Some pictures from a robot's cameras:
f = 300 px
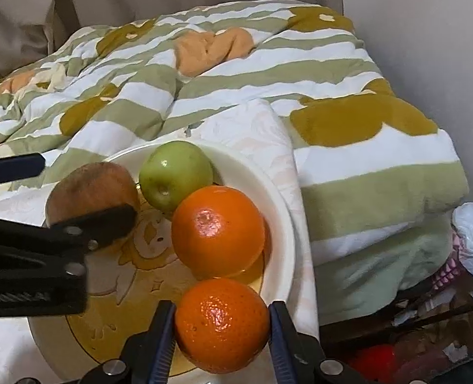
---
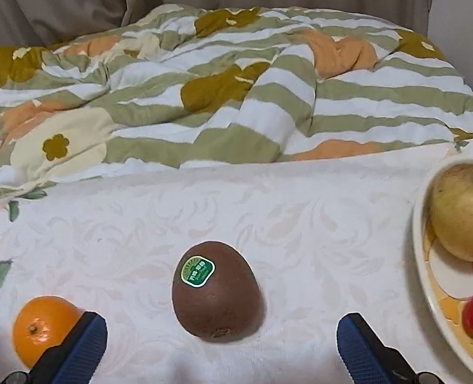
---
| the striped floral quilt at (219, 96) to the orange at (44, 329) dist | 21.5 inches |
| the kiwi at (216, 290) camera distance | 6.2 inches |
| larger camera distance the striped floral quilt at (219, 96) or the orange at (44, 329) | the striped floral quilt |
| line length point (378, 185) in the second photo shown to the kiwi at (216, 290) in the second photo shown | 6.6 inches |
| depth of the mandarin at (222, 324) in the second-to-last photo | 3.8 inches |
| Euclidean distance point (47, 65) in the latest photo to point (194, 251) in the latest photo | 35.4 inches |
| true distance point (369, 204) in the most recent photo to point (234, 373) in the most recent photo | 6.5 inches |
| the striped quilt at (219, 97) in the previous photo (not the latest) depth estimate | 25.3 inches |
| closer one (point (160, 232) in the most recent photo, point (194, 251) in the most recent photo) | point (194, 251) in the most recent photo |
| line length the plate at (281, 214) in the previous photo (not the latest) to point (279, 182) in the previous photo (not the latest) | 1.9 inches |
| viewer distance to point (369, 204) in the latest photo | 9.0 inches |
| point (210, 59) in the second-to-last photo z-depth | 28.0 inches |
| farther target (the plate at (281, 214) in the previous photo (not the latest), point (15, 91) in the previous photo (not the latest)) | point (15, 91) in the previous photo (not the latest) |
